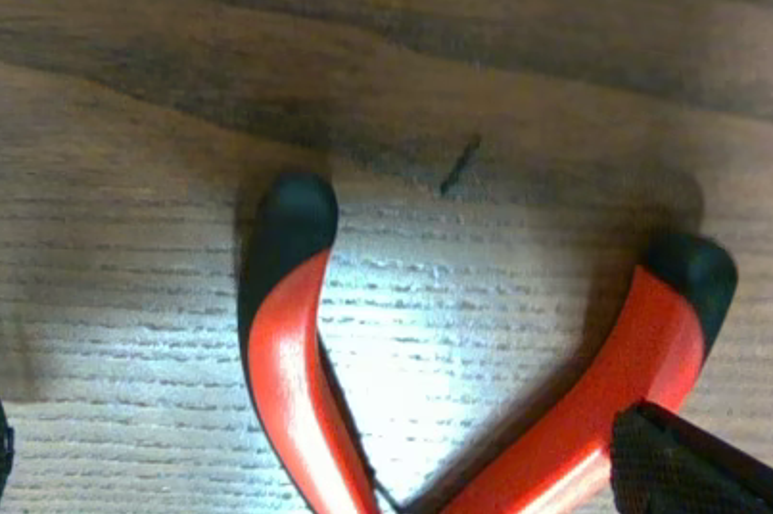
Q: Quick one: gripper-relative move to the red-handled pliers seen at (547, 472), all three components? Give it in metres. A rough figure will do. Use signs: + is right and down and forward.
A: [+0.04, +0.01, +0.00]
